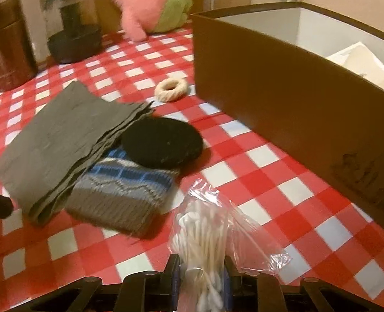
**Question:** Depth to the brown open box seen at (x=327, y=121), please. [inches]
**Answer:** 8.5 in

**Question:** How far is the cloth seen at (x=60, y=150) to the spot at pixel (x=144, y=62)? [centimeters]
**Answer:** 25.8 cm

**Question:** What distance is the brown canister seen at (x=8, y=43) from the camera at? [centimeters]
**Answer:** 41.6 cm

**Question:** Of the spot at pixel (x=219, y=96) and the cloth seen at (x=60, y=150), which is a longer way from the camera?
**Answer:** the spot at pixel (x=219, y=96)

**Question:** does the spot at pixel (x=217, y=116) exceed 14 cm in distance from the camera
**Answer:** yes

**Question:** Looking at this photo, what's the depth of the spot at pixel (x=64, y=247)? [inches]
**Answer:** 8.3 in

